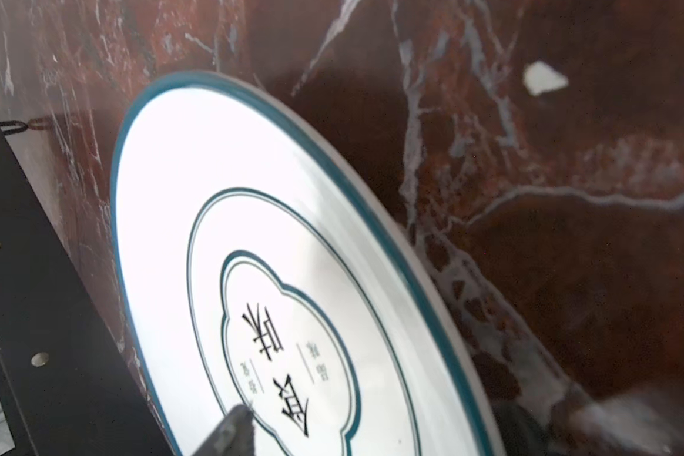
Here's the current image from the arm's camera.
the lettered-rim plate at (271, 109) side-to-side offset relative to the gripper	Left 0.9 inches
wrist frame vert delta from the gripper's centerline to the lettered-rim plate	Up 2.5 inches
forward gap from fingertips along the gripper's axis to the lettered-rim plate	1.0 inches
